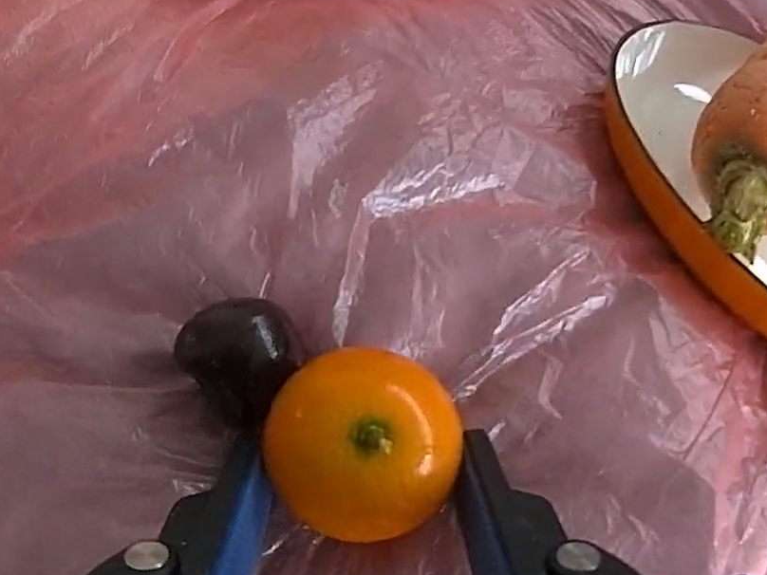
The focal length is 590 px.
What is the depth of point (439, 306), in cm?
13.5
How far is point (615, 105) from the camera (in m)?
0.167
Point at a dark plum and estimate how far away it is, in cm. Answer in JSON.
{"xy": [238, 356], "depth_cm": 11.7}
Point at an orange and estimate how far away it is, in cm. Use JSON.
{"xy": [364, 443], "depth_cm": 9.8}
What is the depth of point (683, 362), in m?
0.125
